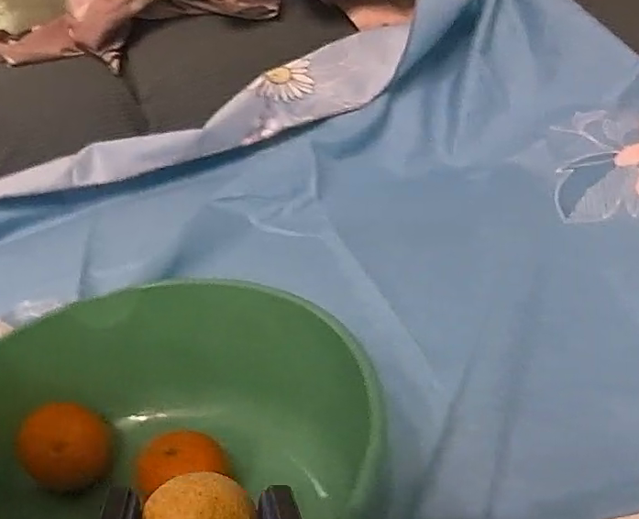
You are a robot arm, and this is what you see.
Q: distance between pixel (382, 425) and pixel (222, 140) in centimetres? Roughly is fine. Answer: 47cm.
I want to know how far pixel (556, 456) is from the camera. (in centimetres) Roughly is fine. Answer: 25cm.
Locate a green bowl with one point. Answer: (294, 334)
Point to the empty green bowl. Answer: I can't answer that: there isn't an empty green bowl in the photo.
